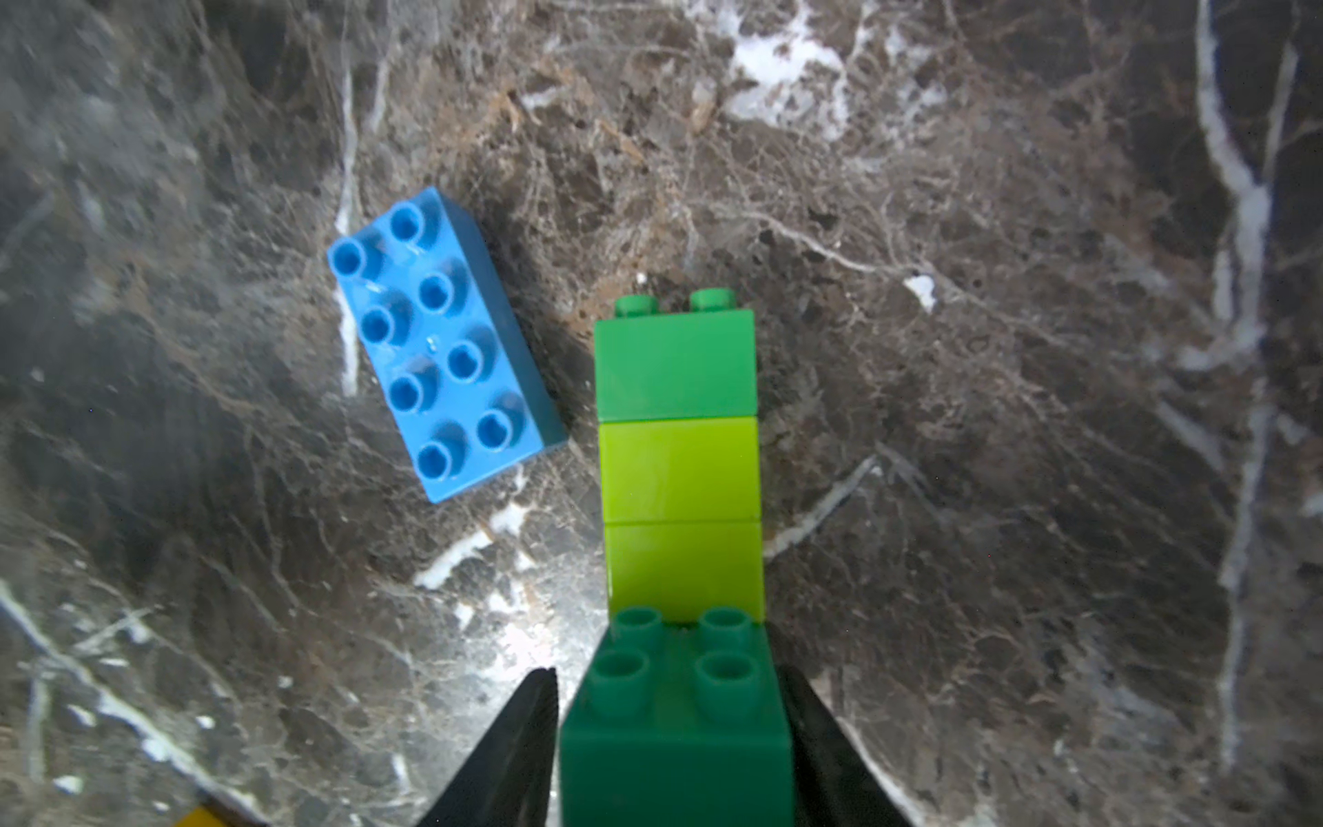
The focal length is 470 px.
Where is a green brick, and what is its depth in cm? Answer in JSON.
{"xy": [677, 753], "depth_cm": 6.1}
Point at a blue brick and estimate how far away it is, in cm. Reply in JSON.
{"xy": [470, 406], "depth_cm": 11.0}
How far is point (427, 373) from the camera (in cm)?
11.1
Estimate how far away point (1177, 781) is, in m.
0.112
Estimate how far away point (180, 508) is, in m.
0.143
